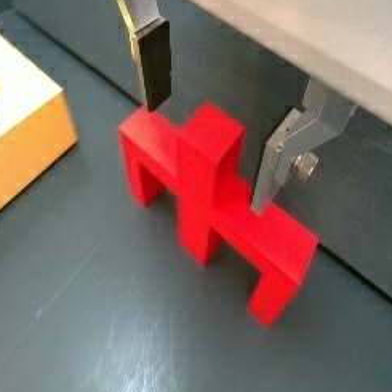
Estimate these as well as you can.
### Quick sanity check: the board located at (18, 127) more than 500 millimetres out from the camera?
no

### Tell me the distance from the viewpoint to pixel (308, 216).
about 230 millimetres

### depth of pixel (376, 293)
about 216 millimetres

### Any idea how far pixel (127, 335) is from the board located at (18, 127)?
about 166 millimetres

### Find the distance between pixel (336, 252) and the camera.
about 221 millimetres

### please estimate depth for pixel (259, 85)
about 241 millimetres

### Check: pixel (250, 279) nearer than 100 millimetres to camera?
no

